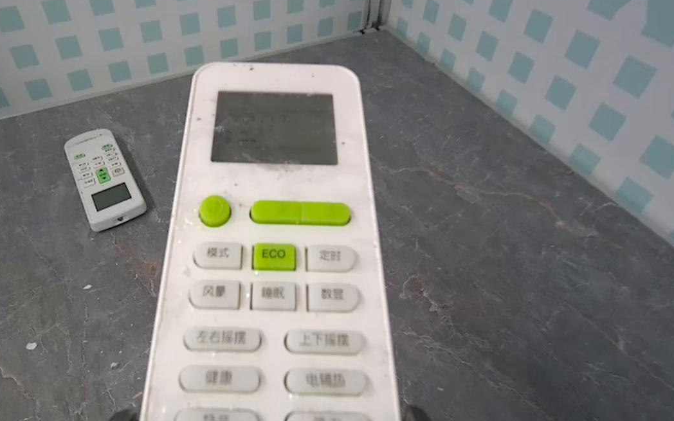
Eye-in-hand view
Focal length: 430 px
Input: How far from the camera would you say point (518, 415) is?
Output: Looks like 32.8 centimetres.
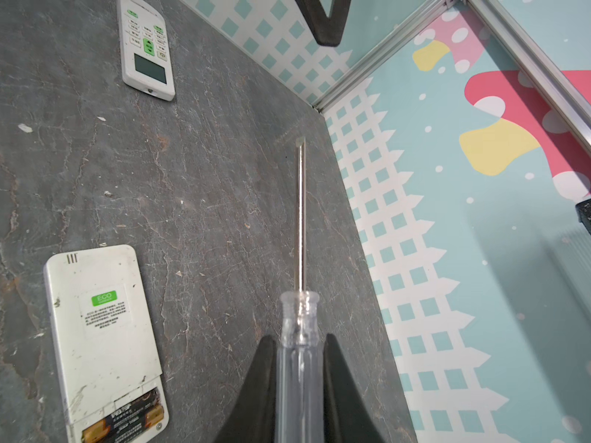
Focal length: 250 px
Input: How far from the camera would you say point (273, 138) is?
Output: Looks like 47.5 centimetres.
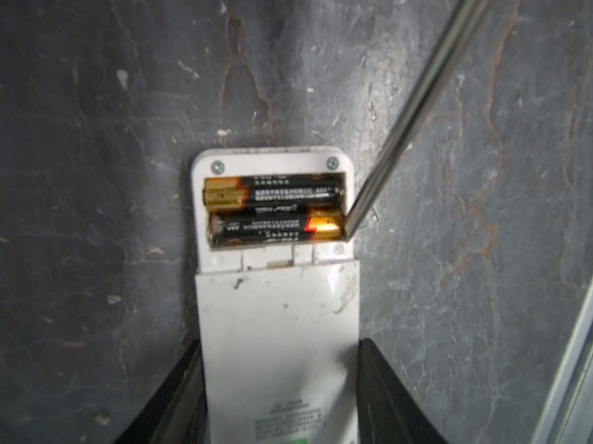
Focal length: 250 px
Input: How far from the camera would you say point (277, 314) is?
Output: Looks like 8.2 centimetres.
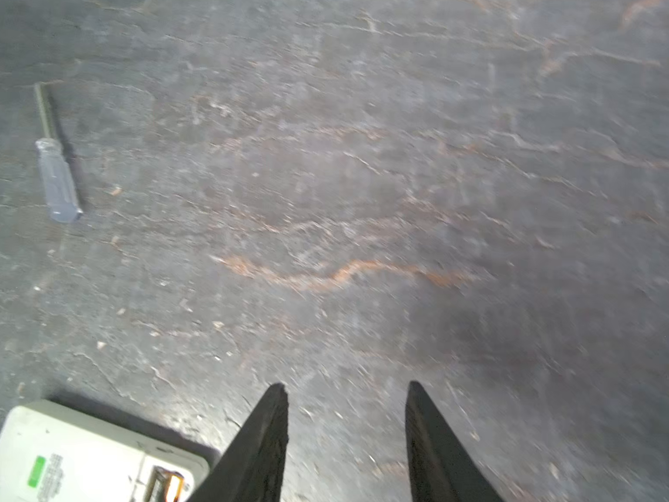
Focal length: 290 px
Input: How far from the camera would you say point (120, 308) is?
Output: Looks like 22.2 centimetres.
